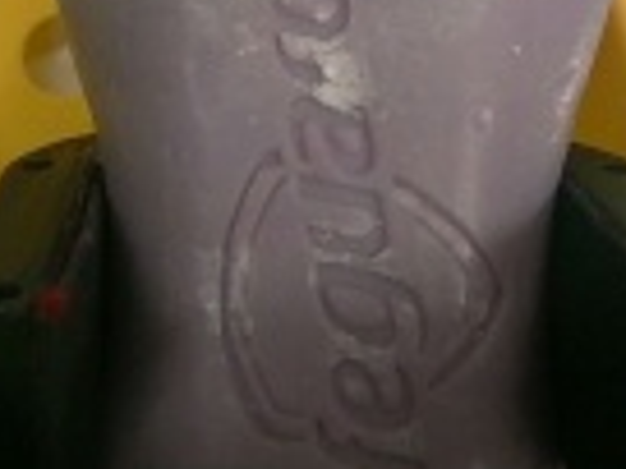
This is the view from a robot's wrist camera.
The purple soap bar at (x=329, y=282) is how far from pixel (x=232, y=177) (mm)? Tell me briefly. Answer: The distance from pixel (x=232, y=177) to the purple soap bar at (x=329, y=282) is 11 mm.
How far apart, point to point, are pixel (x=255, y=140) and pixel (x=568, y=416) (mm)? Tell me briefly. Answer: Measured in 3D, the distance from pixel (x=255, y=140) to pixel (x=568, y=416) is 35 mm.
What's the depth to pixel (x=232, y=177) (mm)? Tell me briefly. Answer: Pixel (x=232, y=177) appears at a camera distance of 76 mm.
Could you estimate how far the purple soap bar at (x=329, y=282) is from the camera (mm)? Tell me briefly. Answer: The camera is separated from the purple soap bar at (x=329, y=282) by 76 mm.
